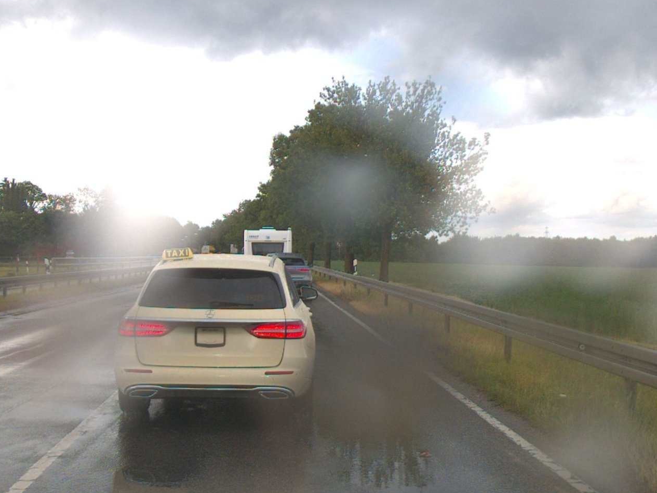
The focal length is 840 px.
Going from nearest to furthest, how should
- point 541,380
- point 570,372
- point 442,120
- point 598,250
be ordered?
1. point 598,250
2. point 541,380
3. point 570,372
4. point 442,120

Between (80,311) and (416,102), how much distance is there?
2839 cm

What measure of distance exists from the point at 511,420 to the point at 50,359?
22.6ft

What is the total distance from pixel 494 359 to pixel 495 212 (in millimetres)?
35537

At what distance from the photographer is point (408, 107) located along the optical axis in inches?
1819

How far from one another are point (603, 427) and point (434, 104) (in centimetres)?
3984

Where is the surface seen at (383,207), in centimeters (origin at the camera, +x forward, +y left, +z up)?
(4077, -265, 183)

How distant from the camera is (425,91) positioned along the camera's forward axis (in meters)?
45.6

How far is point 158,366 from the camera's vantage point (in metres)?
6.91

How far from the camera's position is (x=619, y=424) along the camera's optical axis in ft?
23.5

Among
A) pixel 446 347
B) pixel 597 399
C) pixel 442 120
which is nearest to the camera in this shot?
pixel 597 399

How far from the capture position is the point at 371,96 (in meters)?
45.0

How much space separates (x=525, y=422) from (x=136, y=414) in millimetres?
3532

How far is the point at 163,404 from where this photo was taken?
22.3 feet

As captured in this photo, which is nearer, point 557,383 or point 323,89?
point 557,383

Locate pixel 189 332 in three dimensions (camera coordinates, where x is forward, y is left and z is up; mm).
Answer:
(6981, 1163, -681)

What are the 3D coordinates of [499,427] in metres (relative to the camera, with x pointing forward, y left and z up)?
(7.53, -1.52, -1.54)

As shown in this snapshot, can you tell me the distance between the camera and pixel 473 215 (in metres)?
44.1

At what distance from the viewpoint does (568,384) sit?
370 inches

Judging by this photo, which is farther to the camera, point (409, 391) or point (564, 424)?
point (409, 391)

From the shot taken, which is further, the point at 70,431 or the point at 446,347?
the point at 446,347

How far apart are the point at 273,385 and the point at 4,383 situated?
441 cm

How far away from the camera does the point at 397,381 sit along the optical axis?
406 inches
